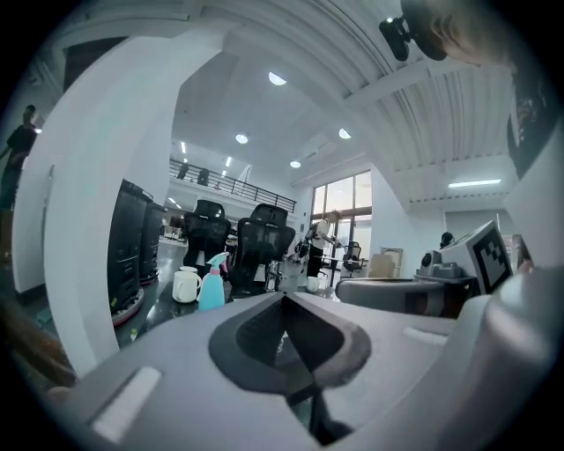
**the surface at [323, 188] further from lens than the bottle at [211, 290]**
Yes

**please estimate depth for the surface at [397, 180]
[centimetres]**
It's 225 cm away.

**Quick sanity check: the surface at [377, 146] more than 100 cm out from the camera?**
Yes

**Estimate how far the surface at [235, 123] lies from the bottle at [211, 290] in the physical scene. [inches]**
Estimated: 238 in.

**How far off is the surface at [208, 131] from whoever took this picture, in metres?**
The surface at [208, 131] sits about 4.71 m away.

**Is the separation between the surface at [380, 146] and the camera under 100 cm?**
No

